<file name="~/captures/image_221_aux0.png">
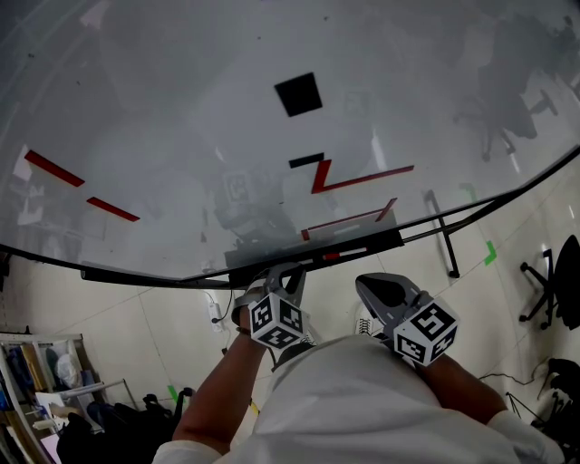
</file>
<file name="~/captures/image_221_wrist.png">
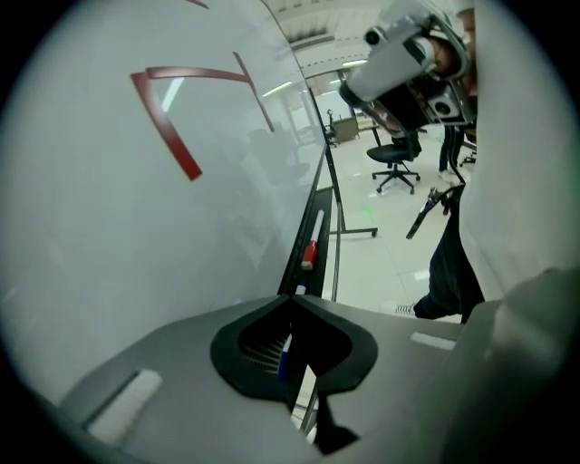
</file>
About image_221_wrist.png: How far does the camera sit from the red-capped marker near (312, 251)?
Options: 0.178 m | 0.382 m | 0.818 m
0.178 m
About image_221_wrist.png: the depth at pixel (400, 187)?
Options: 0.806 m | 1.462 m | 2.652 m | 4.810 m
1.462 m
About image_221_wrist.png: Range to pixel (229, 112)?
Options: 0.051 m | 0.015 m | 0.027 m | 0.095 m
0.095 m
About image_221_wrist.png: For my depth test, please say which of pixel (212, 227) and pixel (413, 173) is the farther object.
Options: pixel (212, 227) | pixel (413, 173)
pixel (413, 173)
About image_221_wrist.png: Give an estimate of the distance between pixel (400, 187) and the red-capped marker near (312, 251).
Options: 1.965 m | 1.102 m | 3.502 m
1.965 m
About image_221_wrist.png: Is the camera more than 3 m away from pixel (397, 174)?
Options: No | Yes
No
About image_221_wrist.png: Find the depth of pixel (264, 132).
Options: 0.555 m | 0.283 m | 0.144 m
0.144 m
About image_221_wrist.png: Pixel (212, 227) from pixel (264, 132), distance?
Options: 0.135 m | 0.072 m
0.135 m
